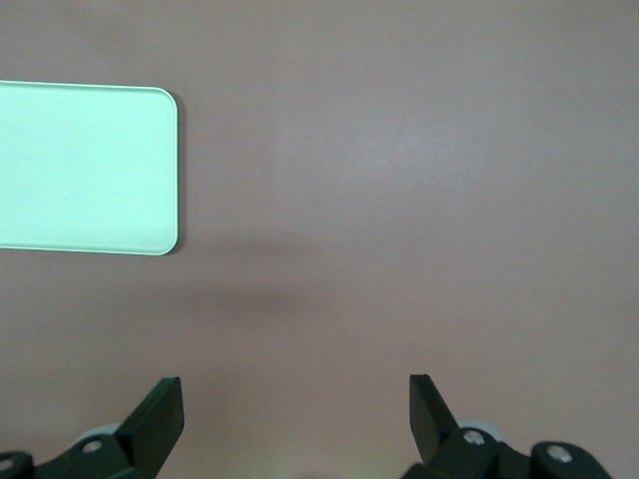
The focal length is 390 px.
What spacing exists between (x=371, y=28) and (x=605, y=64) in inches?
14.23

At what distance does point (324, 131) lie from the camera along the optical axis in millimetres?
609

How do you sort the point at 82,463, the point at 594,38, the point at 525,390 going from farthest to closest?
1. the point at 525,390
2. the point at 594,38
3. the point at 82,463

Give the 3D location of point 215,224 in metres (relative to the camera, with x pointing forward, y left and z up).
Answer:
(0.633, 0.175, 0.028)

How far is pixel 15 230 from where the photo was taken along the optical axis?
2.097 ft

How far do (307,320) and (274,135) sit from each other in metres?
0.31

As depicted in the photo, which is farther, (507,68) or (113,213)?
(113,213)

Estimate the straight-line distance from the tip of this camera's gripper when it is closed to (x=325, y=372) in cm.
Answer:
52.6

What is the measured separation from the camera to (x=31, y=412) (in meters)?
0.69

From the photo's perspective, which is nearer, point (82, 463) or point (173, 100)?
point (82, 463)

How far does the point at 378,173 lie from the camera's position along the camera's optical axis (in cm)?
61.6

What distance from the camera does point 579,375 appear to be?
0.65m

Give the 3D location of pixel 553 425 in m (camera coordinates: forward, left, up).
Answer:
(0.665, -0.403, -0.321)

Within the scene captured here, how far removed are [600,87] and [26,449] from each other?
1.15 m

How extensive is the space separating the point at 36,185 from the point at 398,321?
64.0cm

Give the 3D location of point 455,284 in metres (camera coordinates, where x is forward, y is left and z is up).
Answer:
(0.637, -0.221, -0.072)

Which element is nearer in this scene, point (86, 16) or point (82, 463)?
point (82, 463)

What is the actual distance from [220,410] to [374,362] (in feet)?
0.94

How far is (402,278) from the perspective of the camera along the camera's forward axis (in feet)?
2.09

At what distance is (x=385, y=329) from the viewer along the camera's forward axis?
25.58 inches

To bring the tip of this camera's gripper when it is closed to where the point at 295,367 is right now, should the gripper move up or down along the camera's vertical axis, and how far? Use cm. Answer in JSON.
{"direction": "down", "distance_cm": 15.8}

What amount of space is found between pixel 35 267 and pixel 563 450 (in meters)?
0.78

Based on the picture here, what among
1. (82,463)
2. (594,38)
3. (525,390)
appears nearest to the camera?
(82,463)

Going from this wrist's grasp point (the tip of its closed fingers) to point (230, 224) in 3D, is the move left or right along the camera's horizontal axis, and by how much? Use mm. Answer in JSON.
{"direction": "left", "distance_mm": 139}

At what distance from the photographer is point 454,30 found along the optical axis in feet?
1.92

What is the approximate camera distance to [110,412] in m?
0.68

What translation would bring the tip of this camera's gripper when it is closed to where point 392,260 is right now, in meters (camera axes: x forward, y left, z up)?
(0.470, -0.127, 0.027)
